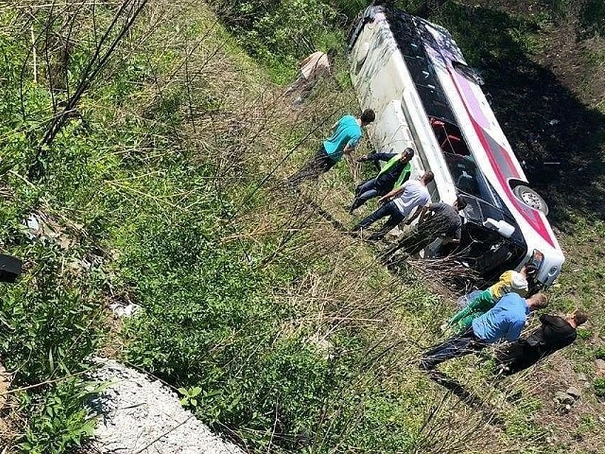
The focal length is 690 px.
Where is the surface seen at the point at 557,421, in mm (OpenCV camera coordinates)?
(3074, 2336, 8325)

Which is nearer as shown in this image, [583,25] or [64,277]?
[64,277]

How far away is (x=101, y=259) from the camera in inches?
187

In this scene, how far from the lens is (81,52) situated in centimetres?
614

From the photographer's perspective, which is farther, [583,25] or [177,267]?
[583,25]

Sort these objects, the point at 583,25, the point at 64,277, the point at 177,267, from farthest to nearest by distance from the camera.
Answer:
1. the point at 583,25
2. the point at 177,267
3. the point at 64,277

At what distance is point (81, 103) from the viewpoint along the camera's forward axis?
542cm

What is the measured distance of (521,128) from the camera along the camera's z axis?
1499 cm

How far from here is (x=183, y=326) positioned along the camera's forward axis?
443 centimetres

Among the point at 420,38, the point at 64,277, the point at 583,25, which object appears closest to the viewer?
the point at 64,277

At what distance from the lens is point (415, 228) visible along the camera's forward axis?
814 centimetres

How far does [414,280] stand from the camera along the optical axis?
760 cm

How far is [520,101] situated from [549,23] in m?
4.57

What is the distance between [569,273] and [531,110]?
5853 mm

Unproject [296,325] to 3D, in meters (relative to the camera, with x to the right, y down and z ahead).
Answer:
(-0.05, 0.73, 5.12)

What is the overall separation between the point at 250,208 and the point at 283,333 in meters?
1.66

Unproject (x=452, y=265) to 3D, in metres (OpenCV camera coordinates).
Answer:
(1.82, 0.47, 8.42)

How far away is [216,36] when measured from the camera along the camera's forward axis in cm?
972

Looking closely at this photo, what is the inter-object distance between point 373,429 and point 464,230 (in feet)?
13.9

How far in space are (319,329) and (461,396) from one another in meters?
2.19

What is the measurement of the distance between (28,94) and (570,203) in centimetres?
1079

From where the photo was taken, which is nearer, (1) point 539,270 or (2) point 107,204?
(2) point 107,204

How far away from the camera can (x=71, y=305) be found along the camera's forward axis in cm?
357
